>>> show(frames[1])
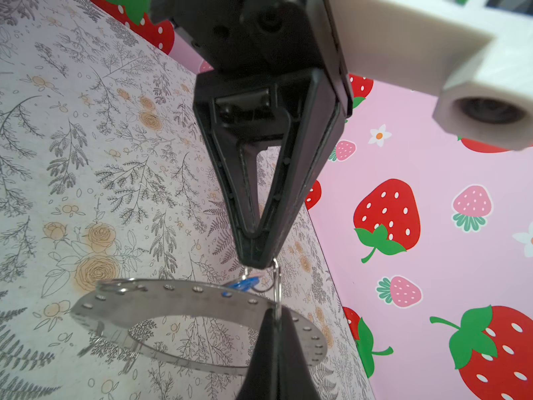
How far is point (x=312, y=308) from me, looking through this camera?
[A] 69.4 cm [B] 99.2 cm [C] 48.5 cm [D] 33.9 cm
[C]
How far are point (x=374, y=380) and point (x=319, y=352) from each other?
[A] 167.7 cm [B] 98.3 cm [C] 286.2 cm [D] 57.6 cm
[D]
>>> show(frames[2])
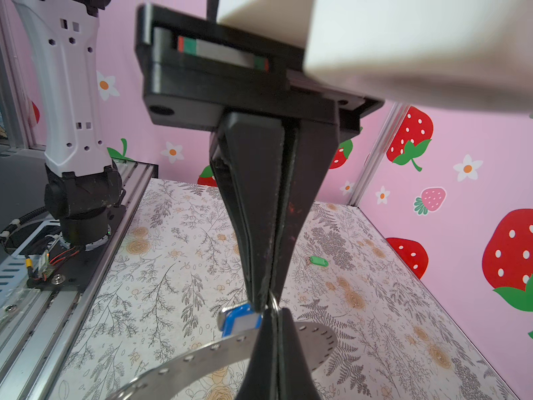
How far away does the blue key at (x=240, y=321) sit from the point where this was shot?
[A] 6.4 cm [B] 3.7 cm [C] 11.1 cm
[C]
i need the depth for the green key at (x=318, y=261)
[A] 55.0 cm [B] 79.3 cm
[A]
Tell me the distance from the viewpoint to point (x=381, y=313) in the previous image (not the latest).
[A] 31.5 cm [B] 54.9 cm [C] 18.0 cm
[B]
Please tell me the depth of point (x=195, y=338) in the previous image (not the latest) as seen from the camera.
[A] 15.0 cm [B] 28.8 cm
[B]
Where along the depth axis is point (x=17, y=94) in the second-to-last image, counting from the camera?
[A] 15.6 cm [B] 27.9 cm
[B]
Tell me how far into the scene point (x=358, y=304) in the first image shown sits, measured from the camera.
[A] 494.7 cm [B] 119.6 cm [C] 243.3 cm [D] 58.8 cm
[D]
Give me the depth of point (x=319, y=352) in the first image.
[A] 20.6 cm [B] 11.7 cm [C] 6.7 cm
[B]
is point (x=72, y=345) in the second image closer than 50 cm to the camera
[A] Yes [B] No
[A]
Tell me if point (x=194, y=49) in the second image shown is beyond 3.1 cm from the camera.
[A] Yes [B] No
[A]
